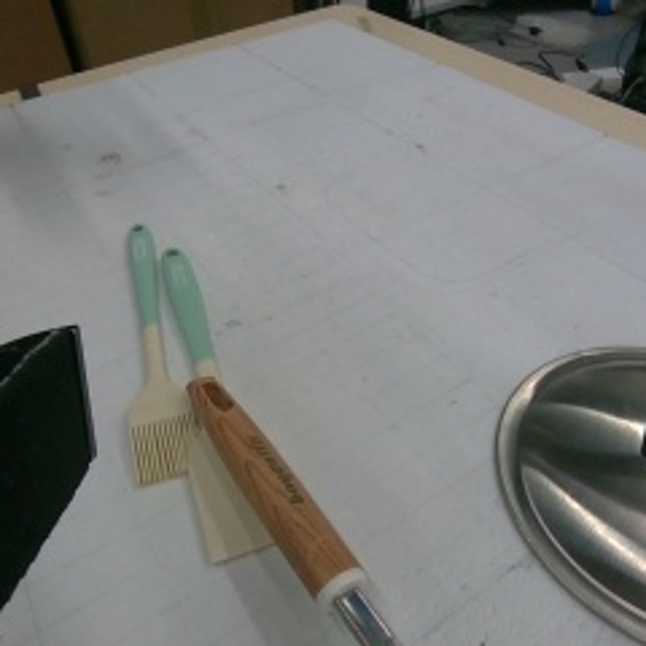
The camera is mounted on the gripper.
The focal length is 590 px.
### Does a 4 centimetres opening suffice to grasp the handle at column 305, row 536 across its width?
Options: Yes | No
Yes

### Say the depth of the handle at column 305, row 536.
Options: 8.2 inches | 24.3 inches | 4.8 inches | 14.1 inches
8.2 inches

